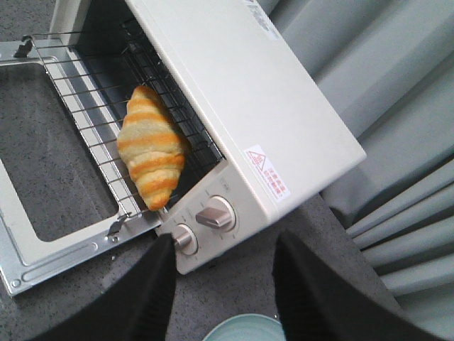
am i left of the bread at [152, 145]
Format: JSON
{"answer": false}
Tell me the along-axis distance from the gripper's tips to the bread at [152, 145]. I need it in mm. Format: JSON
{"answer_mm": 254}
